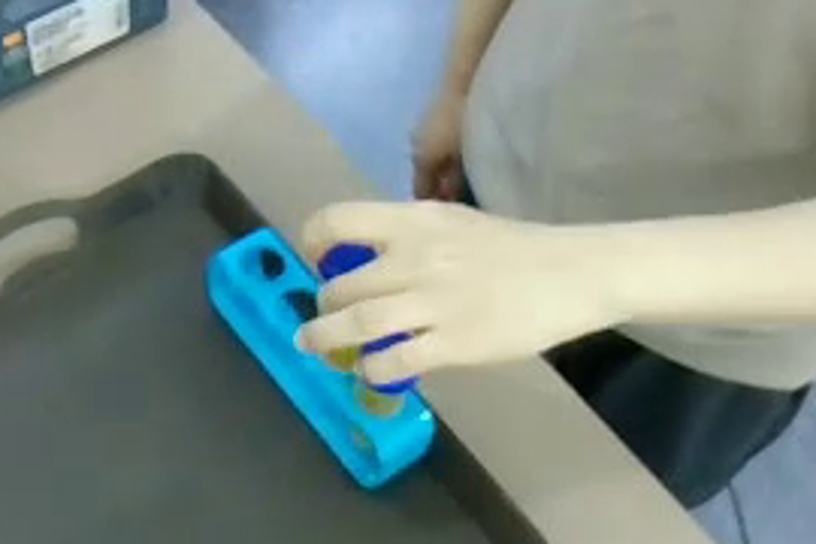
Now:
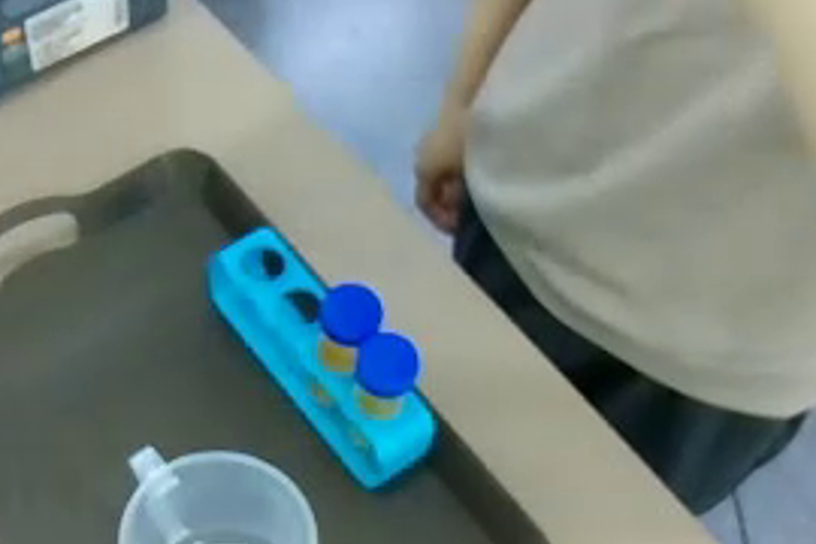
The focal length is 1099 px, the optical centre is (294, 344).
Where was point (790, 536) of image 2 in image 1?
[789, 539]
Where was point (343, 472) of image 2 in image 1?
[341, 472]
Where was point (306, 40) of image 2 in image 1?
[307, 45]
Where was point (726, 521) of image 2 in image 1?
[726, 524]
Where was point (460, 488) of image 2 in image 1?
[459, 489]
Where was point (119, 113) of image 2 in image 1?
[119, 117]
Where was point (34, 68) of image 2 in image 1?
[35, 71]
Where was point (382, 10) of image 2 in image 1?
[383, 15]
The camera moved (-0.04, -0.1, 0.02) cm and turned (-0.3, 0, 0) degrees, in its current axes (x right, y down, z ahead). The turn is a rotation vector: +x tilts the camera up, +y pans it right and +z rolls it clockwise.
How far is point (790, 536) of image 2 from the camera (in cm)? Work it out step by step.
Same point in image 1: (789, 539)
Lens distortion: too large to triangulate
Depth ≈ 158.9 cm
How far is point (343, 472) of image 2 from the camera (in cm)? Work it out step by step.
Same point in image 1: (341, 472)
Lens distortion: small
With the camera's turn undone = (341, 472) rotated by (0.3, 0, 0) degrees = (341, 466)
Shift in y = 466 − 472 = -6 px, too small to triangulate
Depth ≈ 65.9 cm
